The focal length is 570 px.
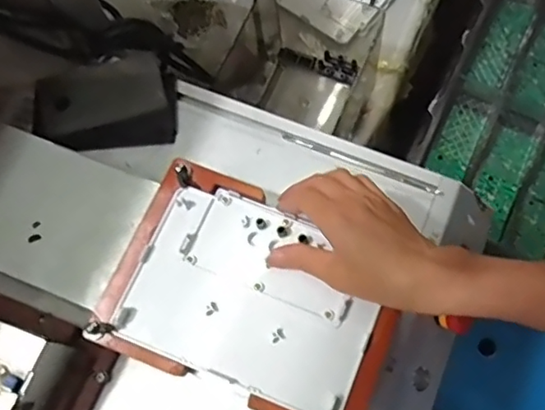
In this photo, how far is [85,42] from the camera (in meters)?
0.573

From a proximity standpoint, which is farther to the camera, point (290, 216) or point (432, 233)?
point (432, 233)

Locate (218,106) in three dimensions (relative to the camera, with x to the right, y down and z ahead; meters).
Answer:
(-0.052, -0.097, 0.574)

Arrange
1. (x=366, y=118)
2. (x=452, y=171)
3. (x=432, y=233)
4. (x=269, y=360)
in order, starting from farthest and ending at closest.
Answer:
1. (x=452, y=171)
2. (x=366, y=118)
3. (x=432, y=233)
4. (x=269, y=360)

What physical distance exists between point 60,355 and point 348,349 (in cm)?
22.1

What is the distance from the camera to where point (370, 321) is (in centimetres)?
43.2

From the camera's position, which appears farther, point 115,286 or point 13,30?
point 13,30

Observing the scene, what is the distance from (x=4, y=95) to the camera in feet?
1.912

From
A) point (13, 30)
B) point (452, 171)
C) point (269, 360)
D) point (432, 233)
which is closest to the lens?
point (269, 360)

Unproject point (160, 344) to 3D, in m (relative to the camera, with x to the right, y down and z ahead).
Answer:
(-0.083, 0.105, 0.442)

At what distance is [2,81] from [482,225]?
488mm

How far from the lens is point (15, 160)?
54.6cm

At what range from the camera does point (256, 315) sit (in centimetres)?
44.3

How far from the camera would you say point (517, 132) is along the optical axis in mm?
888

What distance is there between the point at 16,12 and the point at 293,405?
43.9cm

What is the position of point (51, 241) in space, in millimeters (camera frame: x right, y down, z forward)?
(-187, 31, 510)

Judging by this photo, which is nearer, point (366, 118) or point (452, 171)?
point (366, 118)

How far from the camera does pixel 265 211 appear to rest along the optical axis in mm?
472

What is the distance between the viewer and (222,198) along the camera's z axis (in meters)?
0.478

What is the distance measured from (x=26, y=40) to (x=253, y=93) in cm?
24.8

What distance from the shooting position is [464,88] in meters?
0.904

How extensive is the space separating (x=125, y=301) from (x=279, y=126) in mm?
221
